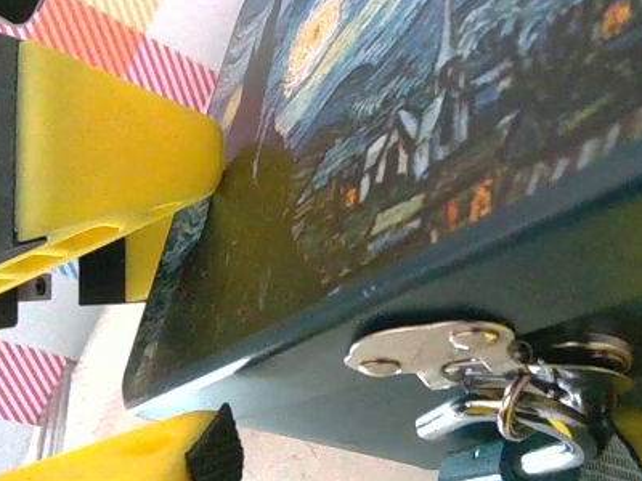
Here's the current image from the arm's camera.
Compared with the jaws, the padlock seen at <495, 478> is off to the right.
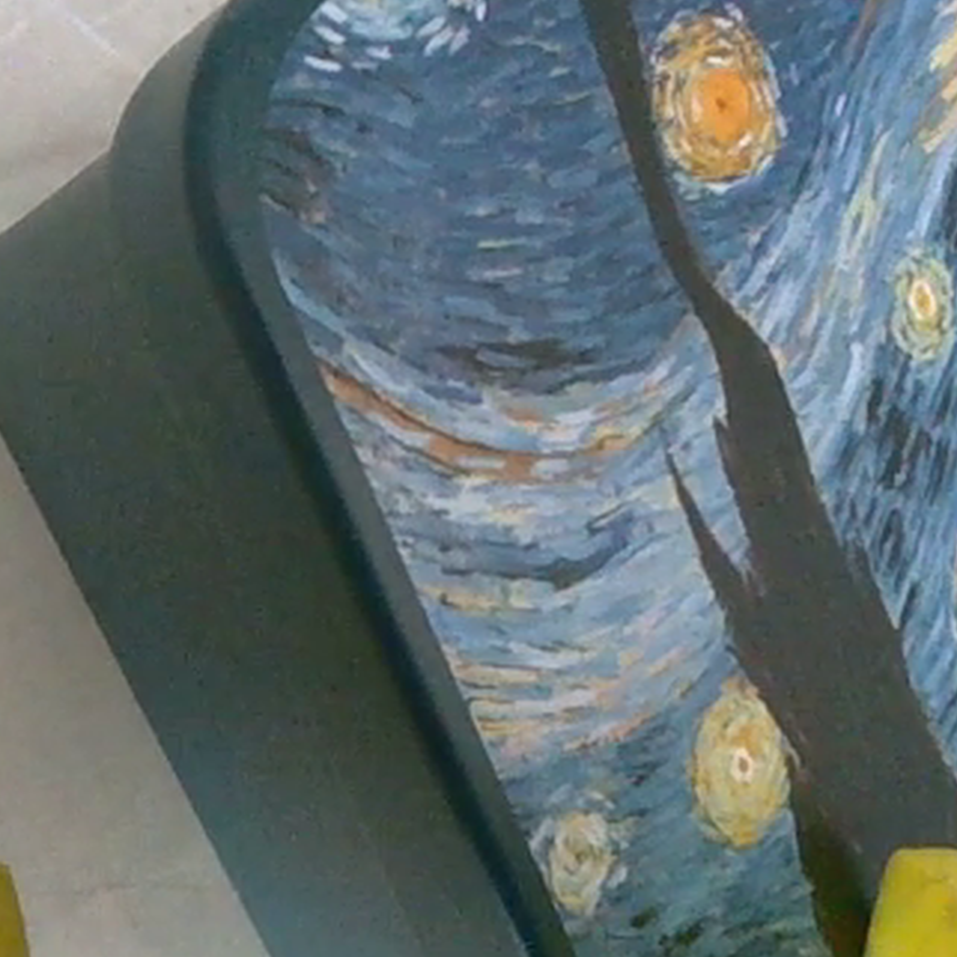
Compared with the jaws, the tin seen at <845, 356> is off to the right.
